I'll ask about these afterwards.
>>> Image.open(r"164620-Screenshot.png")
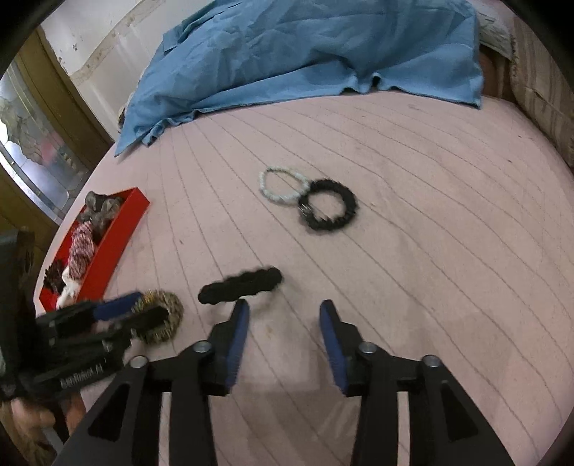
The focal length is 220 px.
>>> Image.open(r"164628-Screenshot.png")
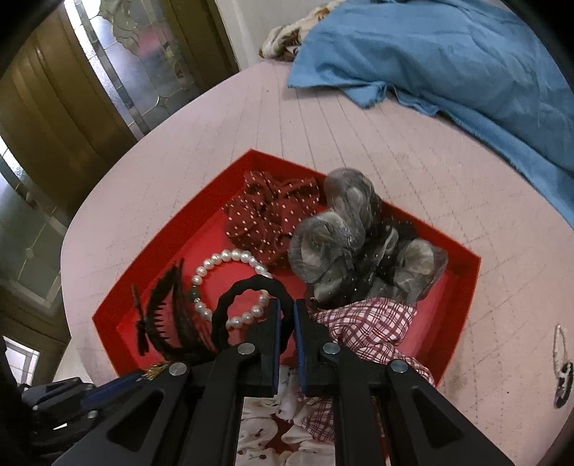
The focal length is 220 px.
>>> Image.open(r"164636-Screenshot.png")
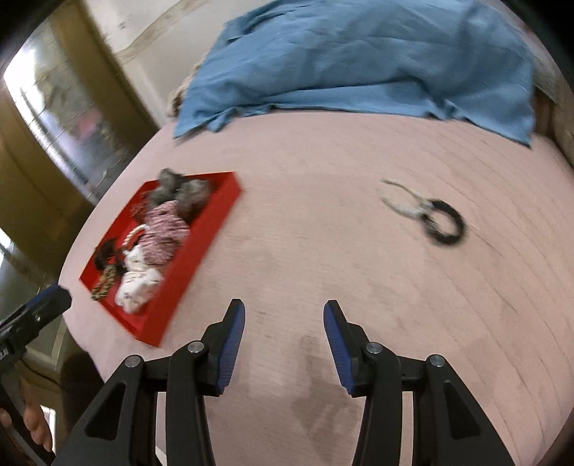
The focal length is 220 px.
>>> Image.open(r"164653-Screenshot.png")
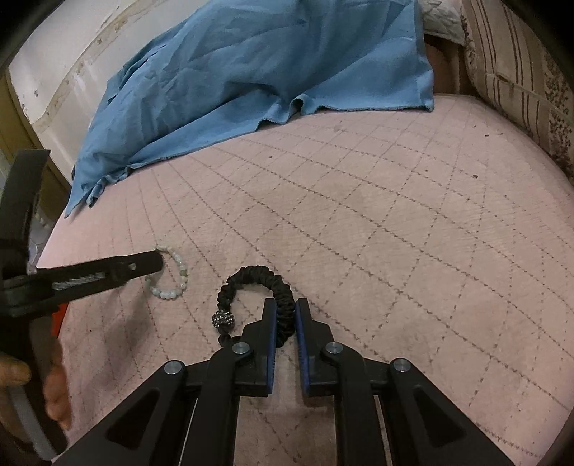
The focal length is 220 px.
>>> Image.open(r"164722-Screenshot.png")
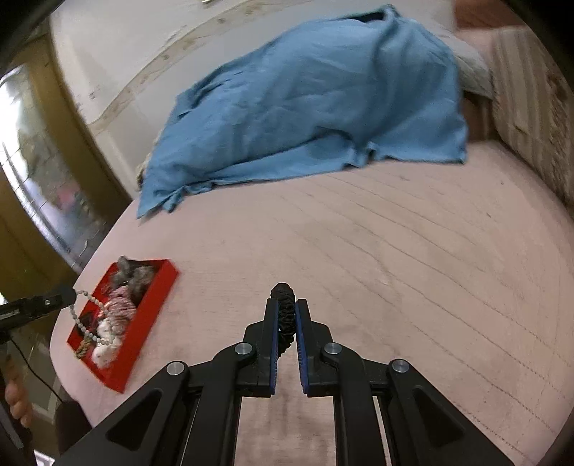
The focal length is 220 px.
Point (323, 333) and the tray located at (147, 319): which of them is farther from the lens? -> the tray located at (147, 319)
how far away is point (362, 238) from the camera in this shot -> about 27.3 centimetres
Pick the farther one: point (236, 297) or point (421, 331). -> point (236, 297)
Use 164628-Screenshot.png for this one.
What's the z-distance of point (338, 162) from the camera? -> about 23.0 centimetres
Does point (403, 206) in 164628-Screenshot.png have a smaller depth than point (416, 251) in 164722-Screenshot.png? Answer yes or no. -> yes
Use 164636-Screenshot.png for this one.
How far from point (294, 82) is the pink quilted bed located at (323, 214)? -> about 38.5 centimetres
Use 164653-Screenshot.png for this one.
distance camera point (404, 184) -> about 15.1 centimetres
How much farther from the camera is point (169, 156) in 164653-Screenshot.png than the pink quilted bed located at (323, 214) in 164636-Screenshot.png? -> 11.7 centimetres
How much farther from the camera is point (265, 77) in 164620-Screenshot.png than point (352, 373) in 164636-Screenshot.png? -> 30.0 centimetres
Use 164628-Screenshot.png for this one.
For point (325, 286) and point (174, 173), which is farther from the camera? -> point (174, 173)
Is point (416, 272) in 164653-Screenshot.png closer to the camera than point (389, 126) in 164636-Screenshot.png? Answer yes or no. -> yes
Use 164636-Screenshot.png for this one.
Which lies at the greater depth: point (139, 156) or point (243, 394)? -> point (139, 156)
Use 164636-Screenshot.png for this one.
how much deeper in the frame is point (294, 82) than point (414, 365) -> about 33.8 centimetres
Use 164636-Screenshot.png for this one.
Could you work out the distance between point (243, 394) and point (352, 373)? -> about 12.5 centimetres
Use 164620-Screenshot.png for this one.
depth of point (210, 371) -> about 6.9 centimetres
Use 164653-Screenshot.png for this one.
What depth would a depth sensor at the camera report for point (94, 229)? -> about 30.0 centimetres
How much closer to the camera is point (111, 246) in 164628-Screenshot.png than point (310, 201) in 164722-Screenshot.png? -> 13.7 centimetres
